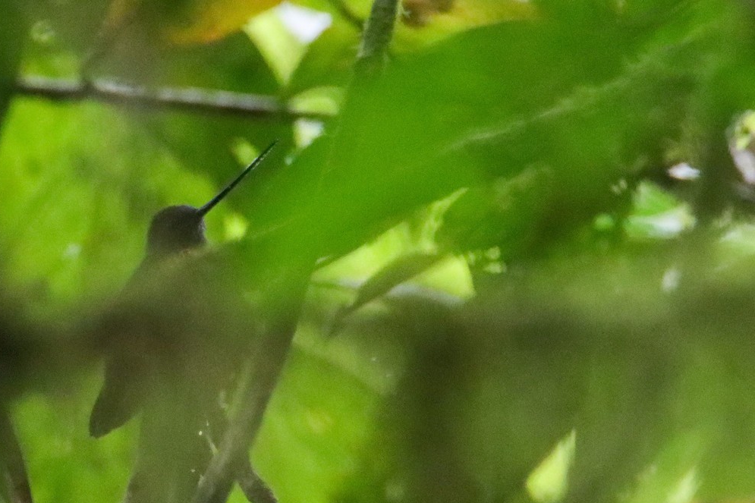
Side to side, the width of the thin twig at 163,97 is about 0.7 cm.
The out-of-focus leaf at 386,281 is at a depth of 42.4 cm.
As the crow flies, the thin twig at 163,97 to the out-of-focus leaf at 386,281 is 13.8 cm.
